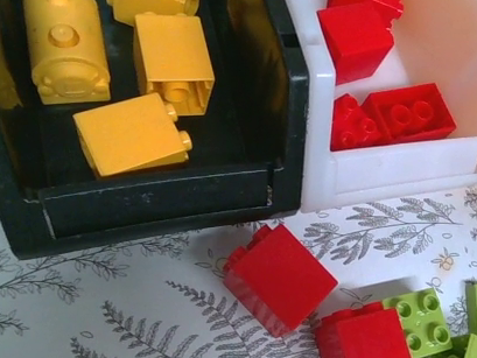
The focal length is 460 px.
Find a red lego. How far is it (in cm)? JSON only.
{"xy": [275, 279], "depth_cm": 19.9}
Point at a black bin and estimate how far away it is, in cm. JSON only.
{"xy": [243, 174], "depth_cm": 19.5}
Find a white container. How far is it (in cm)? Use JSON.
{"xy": [457, 40], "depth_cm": 25.3}
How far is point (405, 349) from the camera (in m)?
0.205
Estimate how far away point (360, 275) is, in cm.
24.6
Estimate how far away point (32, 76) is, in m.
0.206
